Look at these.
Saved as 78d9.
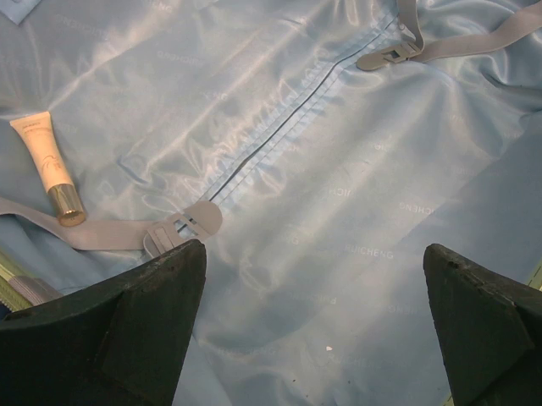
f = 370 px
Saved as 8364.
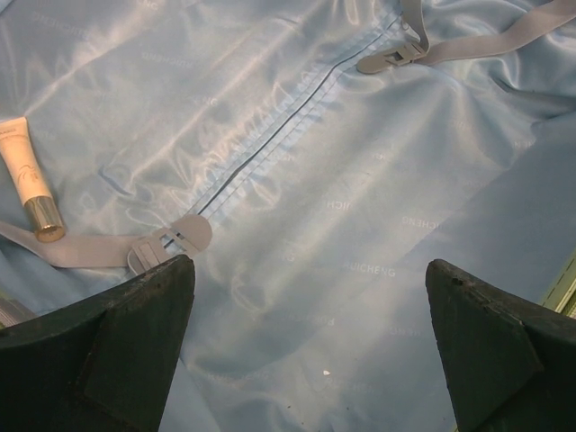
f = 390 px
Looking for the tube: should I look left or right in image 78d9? left
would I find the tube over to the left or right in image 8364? left
